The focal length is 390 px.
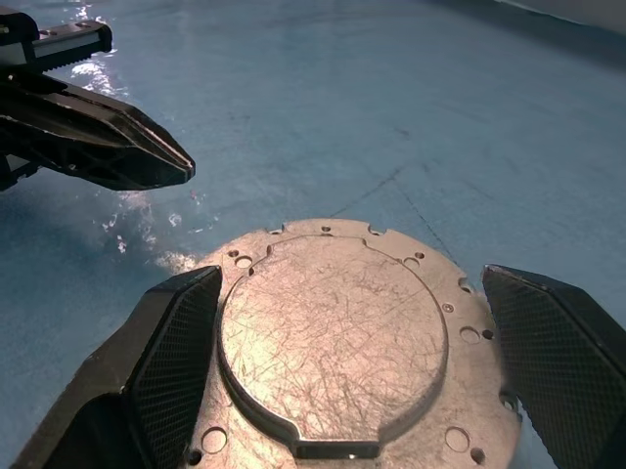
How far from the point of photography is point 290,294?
3.89 inches

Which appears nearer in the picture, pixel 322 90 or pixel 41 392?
pixel 41 392

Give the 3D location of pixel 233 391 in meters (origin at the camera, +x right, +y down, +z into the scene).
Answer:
(-0.016, 0.034, 0.083)

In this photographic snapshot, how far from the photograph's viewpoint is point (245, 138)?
24.8cm

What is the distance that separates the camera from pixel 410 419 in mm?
78

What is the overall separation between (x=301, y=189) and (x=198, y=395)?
0.143 m

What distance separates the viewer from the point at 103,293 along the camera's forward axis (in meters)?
0.154

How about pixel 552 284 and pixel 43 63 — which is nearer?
pixel 552 284

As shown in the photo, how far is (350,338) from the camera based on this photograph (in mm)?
89

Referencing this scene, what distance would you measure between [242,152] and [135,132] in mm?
105

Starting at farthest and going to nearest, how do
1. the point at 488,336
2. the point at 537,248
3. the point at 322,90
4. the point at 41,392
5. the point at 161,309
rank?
the point at 322,90, the point at 537,248, the point at 41,392, the point at 488,336, the point at 161,309

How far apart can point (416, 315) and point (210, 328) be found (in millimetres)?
49

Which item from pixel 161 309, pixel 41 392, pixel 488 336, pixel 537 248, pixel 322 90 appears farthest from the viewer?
pixel 322 90

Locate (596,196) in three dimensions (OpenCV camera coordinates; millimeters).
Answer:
(162, -22, 216)

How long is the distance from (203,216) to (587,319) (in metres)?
0.161

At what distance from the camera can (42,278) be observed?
0.158 meters

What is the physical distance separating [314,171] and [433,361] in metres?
0.154

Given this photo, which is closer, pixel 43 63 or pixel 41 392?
pixel 41 392

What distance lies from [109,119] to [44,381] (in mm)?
90

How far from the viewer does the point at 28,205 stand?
0.626 ft

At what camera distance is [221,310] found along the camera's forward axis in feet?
0.322

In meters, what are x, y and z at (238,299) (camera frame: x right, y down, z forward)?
(-0.018, 0.016, 0.099)

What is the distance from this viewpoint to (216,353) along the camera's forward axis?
9.0 centimetres
